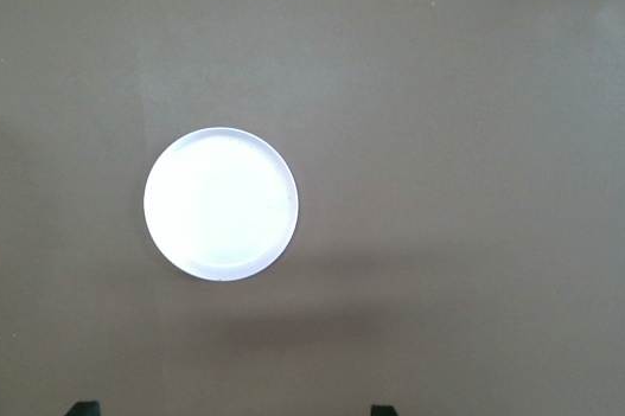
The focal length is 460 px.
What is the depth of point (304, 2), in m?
0.528
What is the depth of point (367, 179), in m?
0.568
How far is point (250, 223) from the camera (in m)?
0.574
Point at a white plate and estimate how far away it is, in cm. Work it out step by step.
Location: (221, 202)
Edge pixels: (202, 129), (239, 278)
Apparent size = sqrt((239 - 202)**2 + (278 - 129)**2) = 154 px
Physical size ~ 18.5 cm
Distance = focal length * physical size / apparent size = 460 * 18.5 / 154 = 55.3 cm
